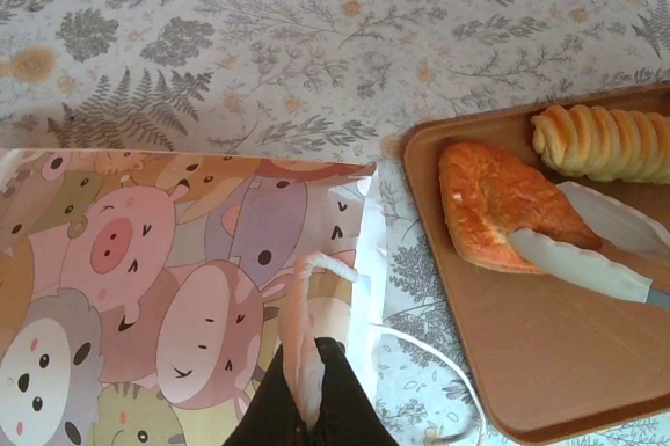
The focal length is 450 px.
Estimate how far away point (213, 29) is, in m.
0.452
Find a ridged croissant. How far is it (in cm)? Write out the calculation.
Position in the image: (604, 145)
Edges: (599, 181), (602, 108)
Size in pixels = √((602 - 599)² + (181 - 108)²) = 73 px
Actual size ≈ 6.4 cm
Distance = focal length · actual size / size in pixels = 450 · 6.4 / 73 = 39.5 cm
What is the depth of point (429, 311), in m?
0.369
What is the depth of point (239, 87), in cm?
43.1
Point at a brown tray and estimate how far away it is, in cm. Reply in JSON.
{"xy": [570, 360], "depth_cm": 35.7}
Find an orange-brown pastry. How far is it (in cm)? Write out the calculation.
Position in the image: (493, 195)
Edges: (463, 258), (543, 177)
Size in pixels = √((543 - 463)² + (258 - 177)²) = 114 px
Actual size ≈ 9.0 cm
Distance = focal length · actual size / size in pixels = 450 · 9.0 / 114 = 35.5 cm
